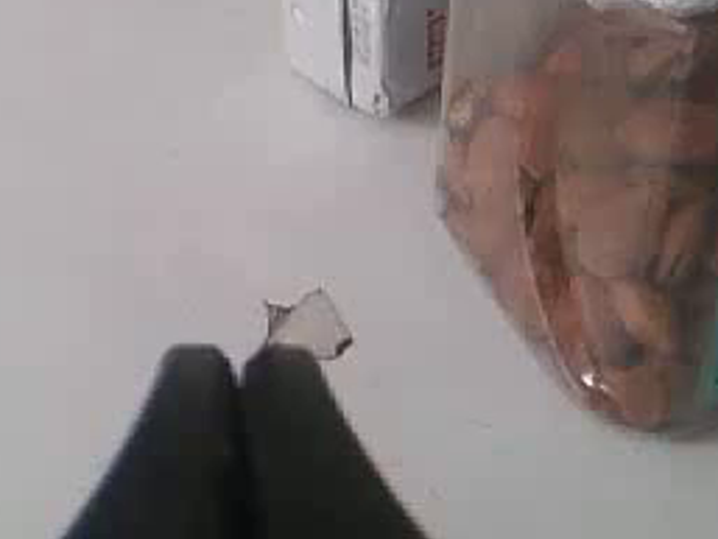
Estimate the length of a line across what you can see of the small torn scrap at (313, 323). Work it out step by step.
Real span: about 1.9 cm
Edge pixels: (266, 323), (347, 323)
Span in the image = 347 - 266 = 81 px
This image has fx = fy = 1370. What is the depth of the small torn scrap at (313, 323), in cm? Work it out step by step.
Depth = focal length * real span / span in the image = 1370 * 1.9 / 81 = 32.1 cm
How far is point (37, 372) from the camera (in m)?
0.31
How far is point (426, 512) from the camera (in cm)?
27.8
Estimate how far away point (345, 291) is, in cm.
32.9
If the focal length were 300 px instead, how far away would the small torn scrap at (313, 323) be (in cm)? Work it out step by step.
Depth = focal length * real span / span in the image = 300 * 1.9 / 81 = 7.0 cm
